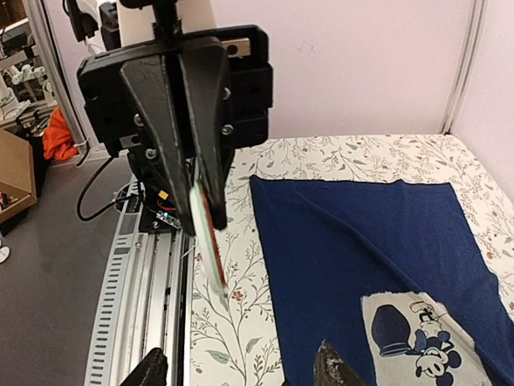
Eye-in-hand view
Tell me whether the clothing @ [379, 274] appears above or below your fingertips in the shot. The clothing @ [379, 274] appears above the fingertips in the shot.
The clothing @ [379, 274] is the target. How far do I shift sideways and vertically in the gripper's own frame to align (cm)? It's 21.7 centimetres to the right and 17.9 centimetres down in the gripper's frame.
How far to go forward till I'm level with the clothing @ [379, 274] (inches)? Around 10.4 inches to go.
